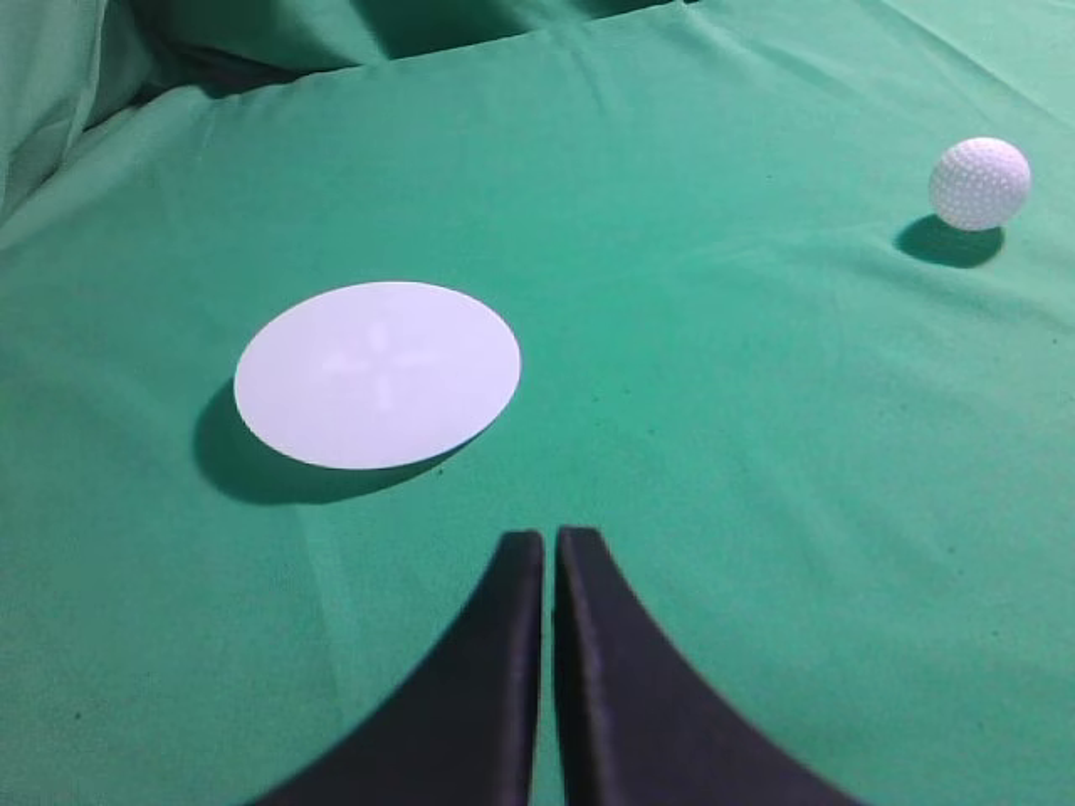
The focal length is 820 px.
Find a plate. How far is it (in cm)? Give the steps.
Position in the image: (377, 375)
Edges: (234, 376), (519, 376)
Size in pixels = 519 - 234 = 285 px
Real size ~ 12.1 cm
Distance = focal length * real size / size in pixels = 820 * 12.1 / 285 = 34.8 cm
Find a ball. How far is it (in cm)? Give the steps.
Position in the image: (980, 182)
Edges: (980, 138), (980, 230)
Size in pixels = 230 - 138 = 92 px
Real size ~ 3.9 cm
Distance = focal length * real size / size in pixels = 820 * 3.9 / 92 = 34.8 cm
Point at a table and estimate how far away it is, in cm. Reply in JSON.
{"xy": [723, 437], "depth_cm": 30.5}
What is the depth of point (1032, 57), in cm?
50.8
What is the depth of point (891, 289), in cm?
35.5
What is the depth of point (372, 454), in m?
0.315
